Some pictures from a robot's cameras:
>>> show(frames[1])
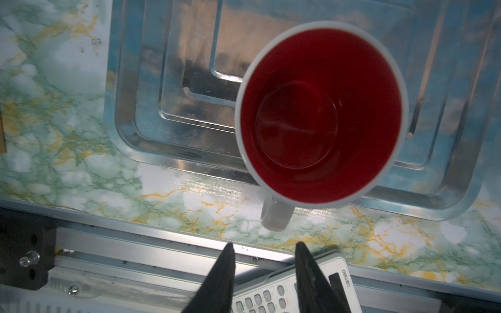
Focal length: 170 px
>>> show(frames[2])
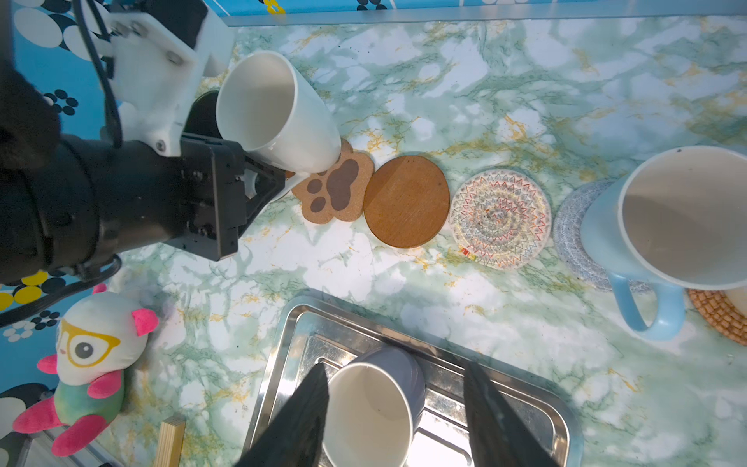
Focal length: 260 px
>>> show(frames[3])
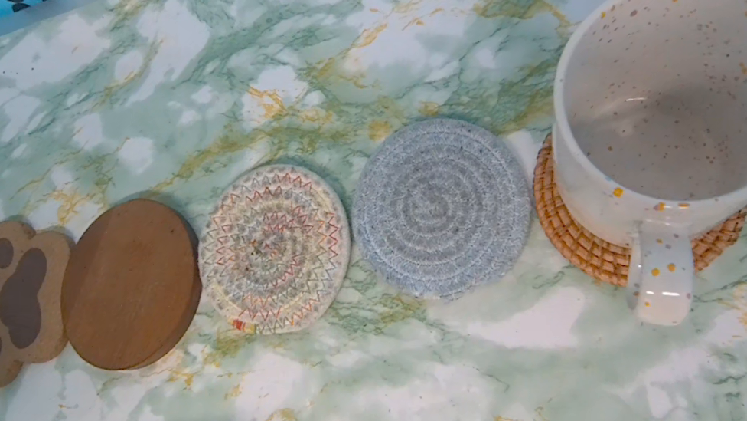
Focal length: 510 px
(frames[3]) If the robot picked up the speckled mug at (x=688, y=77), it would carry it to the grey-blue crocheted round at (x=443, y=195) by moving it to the left in the frame.
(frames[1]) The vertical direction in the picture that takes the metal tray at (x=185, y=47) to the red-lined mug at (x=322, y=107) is down.
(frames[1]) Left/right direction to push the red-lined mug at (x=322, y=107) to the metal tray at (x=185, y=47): left.
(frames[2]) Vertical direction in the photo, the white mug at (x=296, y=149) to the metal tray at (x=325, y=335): down.
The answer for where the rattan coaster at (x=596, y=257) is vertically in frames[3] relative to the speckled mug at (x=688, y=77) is down.
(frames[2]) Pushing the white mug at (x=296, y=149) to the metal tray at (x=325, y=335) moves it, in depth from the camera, farther
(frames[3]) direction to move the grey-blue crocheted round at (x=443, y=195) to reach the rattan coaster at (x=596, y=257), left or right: right
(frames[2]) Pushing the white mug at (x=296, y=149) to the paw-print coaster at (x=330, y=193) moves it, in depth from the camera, farther
